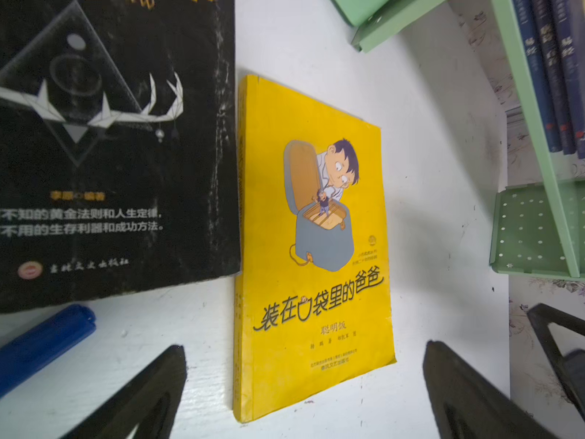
From the lens, the blue pen located at (33,349) is about 10.6 cm away.
From the lens, the spot at (145,254) is about 12.5 cm away.
From the lens, the spot at (430,230) is about 33.3 cm away.
From the lens, the spot at (56,364) is about 11.8 cm away.
From the lens, the spot at (252,83) is about 17.0 cm away.
From the lens, the spot at (241,330) is about 15.8 cm away.
In this image, the depth of the spot at (471,131) is roughly 46.7 cm.
